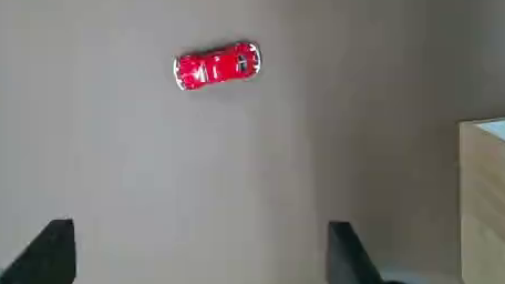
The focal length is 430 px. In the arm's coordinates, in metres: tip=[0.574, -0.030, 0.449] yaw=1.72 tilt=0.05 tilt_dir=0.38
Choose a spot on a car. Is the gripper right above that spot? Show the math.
Car: pixel (216, 64)
Going straight down, the gripper lands at: (222, 70)
Offset right in the image ≈ -0.008 m
Offset up in the image ≈ 0.007 m
Image right, in the arm's axes = (cos(yaw), sin(yaw)) = (cos(1.72), sin(1.72)) = (-0.149, 0.989)
Image up, in the arm's axes = (-sin(yaw), cos(yaw)) = (-0.989, -0.149)
Move = offset right × image right + offset up × image up = -0.008 × (-0.149, 0.989) + 0.007 × (-0.989, -0.149) = (-0.006, -0.009) m
Target = tip + move = (0.574, -0.030) + (-0.006, -0.009) = (0.568, -0.039) m
Length of the move = √((-0.006)² + (-0.009)²) = 0.011 m
Lined up (within 0.02 m)? 0.011 < 0.02, so yes
